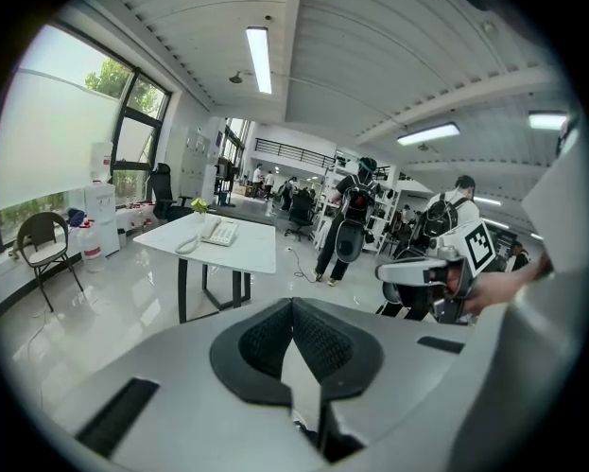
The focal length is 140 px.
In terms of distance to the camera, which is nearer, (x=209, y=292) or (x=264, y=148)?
(x=209, y=292)

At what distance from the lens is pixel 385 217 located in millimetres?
3605

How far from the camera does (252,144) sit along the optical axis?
4.423m

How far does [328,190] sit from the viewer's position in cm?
311.3

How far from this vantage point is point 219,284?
1359 mm

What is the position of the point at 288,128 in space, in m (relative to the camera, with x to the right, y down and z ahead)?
(-0.138, -2.743, 3.084)

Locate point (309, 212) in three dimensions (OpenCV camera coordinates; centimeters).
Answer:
(38.9, -61.0, 360.8)

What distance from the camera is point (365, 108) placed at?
1.865 m

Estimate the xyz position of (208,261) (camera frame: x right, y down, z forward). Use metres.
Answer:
(-0.349, 0.105, 0.521)

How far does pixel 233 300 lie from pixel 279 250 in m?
1.776

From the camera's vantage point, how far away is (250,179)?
483.2 centimetres

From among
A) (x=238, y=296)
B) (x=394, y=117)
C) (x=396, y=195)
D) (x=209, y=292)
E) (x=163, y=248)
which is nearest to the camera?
(x=163, y=248)

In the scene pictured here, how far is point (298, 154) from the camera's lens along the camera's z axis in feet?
15.223

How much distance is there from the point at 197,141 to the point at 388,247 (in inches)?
232.94

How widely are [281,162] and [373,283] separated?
181.83 inches

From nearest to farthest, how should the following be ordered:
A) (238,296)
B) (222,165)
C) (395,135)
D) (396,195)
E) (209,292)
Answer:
(238,296) < (209,292) < (395,135) < (396,195) < (222,165)

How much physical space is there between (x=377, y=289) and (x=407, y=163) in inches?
157.82

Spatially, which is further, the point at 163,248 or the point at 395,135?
the point at 395,135

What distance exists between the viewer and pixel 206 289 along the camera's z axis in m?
1.188

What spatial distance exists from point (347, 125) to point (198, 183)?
3623 mm

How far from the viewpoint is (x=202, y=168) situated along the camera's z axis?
264.5 cm

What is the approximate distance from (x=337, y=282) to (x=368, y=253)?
2305 millimetres

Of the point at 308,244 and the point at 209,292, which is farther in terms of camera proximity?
the point at 308,244
